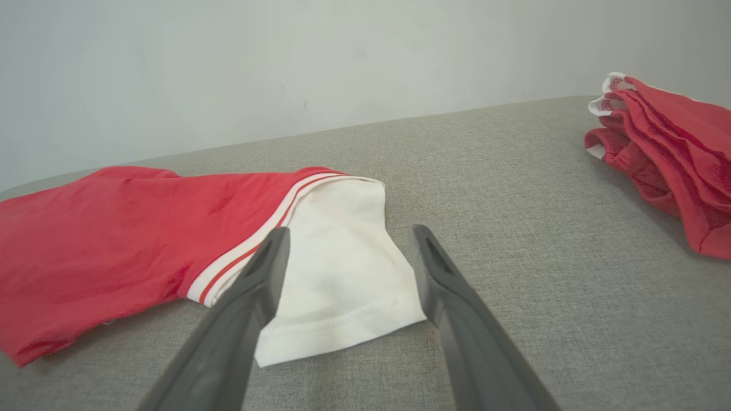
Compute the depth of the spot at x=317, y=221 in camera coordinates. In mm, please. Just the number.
200
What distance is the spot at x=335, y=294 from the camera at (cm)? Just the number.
16.7
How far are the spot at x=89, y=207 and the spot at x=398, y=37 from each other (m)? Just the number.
0.499
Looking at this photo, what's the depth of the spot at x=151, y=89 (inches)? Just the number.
22.5
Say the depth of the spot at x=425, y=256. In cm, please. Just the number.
9.5
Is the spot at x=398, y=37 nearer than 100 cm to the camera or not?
Yes.
